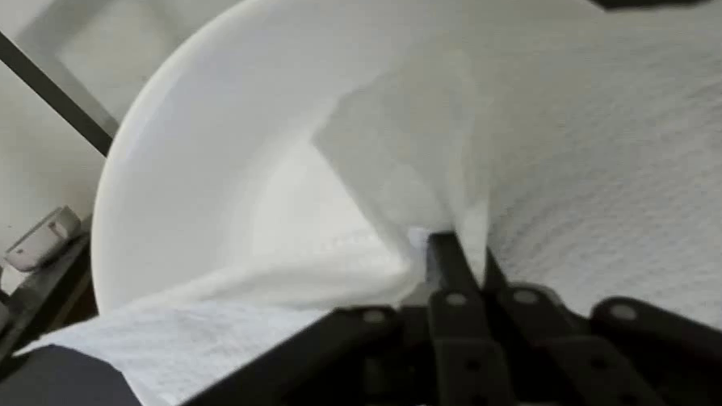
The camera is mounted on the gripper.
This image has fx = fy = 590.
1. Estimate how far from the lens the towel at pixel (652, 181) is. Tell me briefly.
About 16.5 centimetres.
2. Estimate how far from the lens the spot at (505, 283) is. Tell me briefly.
About 13.9 centimetres.
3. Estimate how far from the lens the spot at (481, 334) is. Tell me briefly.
About 10.9 centimetres.
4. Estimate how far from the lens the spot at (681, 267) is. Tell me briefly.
About 16.3 centimetres.
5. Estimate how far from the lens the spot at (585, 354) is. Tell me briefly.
About 10.0 centimetres.
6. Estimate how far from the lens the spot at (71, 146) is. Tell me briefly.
About 37.1 centimetres.
